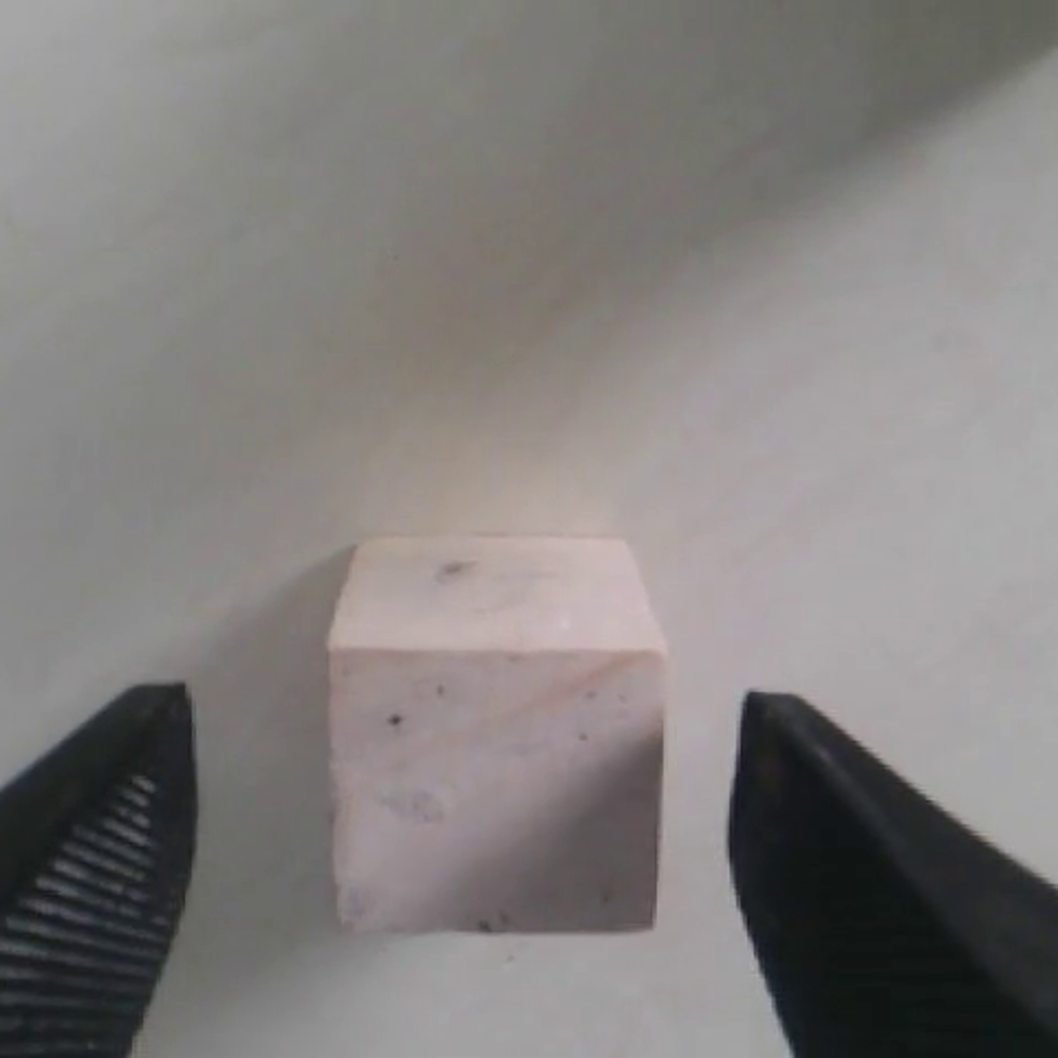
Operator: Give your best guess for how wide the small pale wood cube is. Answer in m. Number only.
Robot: 0.039
